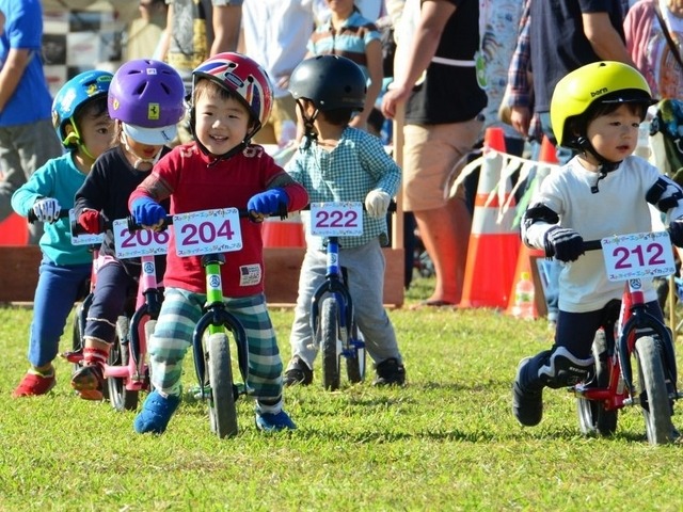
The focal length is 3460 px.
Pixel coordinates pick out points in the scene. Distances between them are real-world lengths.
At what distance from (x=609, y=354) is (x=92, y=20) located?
80.2 feet

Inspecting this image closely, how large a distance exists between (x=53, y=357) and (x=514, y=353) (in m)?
3.74

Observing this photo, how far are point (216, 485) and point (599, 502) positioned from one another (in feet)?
4.53

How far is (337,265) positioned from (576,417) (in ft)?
9.22

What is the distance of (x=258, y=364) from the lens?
13.6 metres

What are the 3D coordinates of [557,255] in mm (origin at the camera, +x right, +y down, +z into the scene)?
(751, -2, 12016)

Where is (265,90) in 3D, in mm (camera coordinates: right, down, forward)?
(-298, -649, 13523)

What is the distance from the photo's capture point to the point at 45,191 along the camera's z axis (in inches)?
634

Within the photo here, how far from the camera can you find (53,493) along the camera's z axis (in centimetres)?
1119

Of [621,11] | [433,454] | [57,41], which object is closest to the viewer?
[433,454]

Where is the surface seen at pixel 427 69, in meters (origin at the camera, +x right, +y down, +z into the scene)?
(0.58, -1.25, 23.25)

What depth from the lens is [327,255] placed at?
17.3 metres

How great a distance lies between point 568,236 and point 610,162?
1019 mm

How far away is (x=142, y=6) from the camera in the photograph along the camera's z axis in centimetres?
2937

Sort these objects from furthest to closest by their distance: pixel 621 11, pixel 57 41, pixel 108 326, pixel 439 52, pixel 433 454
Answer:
pixel 57 41 → pixel 439 52 → pixel 621 11 → pixel 108 326 → pixel 433 454

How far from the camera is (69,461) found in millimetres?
12336

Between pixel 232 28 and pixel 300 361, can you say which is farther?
pixel 232 28

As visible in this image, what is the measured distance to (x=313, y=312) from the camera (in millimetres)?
16969

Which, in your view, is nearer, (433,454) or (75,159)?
(433,454)

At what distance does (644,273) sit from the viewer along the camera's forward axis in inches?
485

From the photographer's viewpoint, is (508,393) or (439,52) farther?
(439,52)

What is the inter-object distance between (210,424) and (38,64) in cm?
1073

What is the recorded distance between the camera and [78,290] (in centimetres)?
1642
